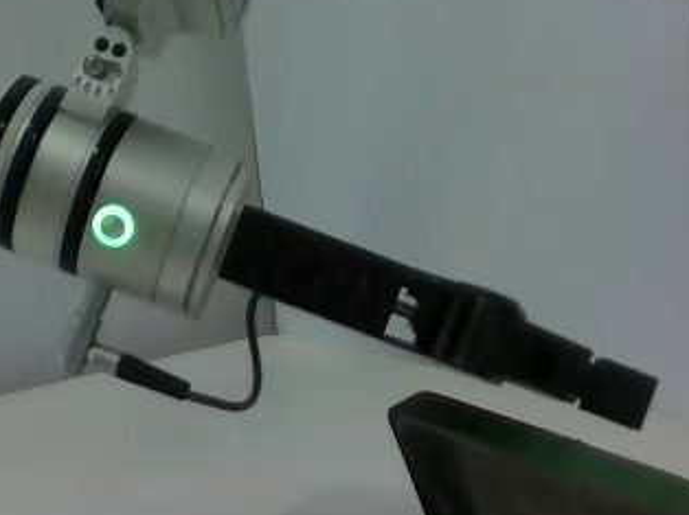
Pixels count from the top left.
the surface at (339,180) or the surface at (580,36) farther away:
The surface at (339,180).
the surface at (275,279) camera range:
406 mm.
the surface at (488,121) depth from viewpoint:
729 mm.
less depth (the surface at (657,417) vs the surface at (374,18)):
The surface at (657,417).
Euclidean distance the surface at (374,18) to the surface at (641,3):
204 mm.
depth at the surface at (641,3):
630 mm.
